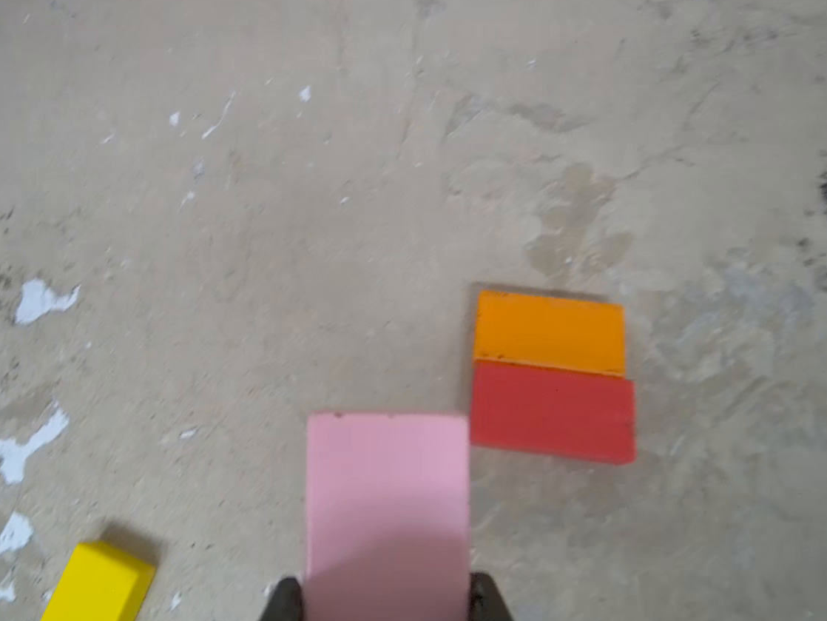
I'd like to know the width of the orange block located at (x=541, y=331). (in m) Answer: 0.03
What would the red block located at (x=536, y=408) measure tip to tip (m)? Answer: 0.06
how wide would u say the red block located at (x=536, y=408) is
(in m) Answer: 0.03
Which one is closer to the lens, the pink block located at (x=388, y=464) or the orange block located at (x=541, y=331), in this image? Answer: pink block
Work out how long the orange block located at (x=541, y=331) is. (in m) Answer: 0.06
